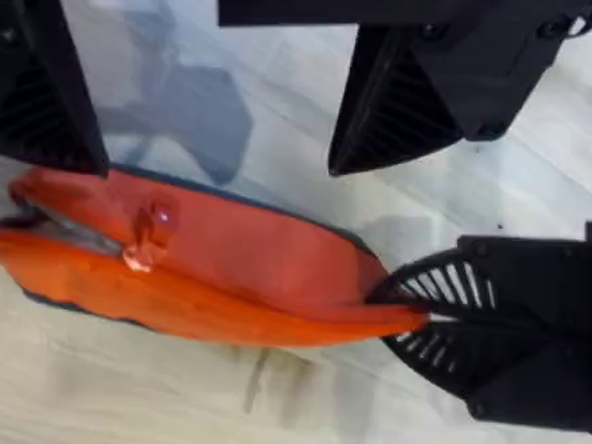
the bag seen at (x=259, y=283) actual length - 20 cm.
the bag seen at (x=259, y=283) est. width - 7 cm.
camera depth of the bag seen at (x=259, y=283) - 23 cm.
